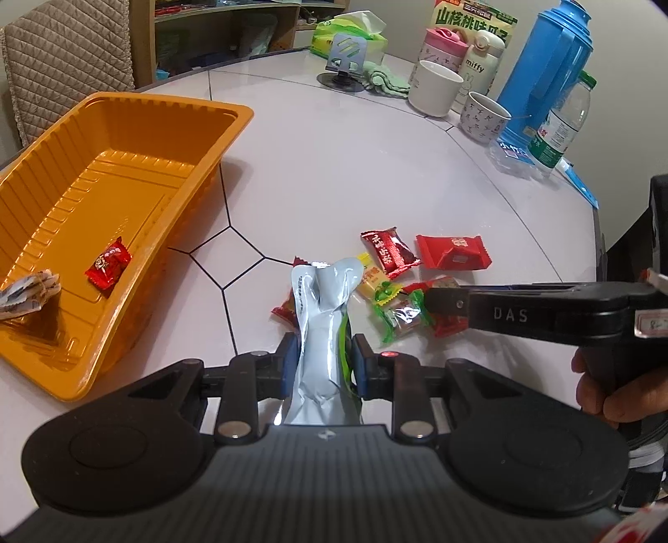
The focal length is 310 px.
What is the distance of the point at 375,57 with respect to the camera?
556 mm

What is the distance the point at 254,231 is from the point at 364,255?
0.097m

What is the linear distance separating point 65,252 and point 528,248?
0.510 meters

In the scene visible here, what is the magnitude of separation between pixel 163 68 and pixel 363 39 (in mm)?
942

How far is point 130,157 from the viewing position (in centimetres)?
28.4

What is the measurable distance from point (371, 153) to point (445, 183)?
0.102 m

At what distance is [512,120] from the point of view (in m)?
0.492

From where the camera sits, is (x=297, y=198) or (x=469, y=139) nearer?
(x=297, y=198)

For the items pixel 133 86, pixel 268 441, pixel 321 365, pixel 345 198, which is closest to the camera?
pixel 268 441

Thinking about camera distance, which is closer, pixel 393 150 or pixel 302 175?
pixel 302 175

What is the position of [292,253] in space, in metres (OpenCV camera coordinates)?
(-0.029, -0.009, 0.259)

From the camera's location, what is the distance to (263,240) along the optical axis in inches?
10.28

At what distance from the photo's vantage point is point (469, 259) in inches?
10.31

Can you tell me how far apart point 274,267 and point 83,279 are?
165mm

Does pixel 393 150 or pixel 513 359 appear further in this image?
pixel 393 150

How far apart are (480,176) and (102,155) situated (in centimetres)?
50.5

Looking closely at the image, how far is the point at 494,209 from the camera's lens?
36.6 centimetres

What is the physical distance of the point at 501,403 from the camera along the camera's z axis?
0.205 ft

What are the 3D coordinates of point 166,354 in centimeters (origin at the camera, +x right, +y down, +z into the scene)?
(-11.0, 6.2, 18.8)

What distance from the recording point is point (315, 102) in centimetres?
43.1

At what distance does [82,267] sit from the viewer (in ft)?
0.664

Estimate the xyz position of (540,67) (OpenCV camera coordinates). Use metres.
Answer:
(0.389, -0.357, 0.378)

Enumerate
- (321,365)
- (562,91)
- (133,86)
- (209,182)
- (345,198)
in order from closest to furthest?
(321,365), (209,182), (345,198), (562,91), (133,86)
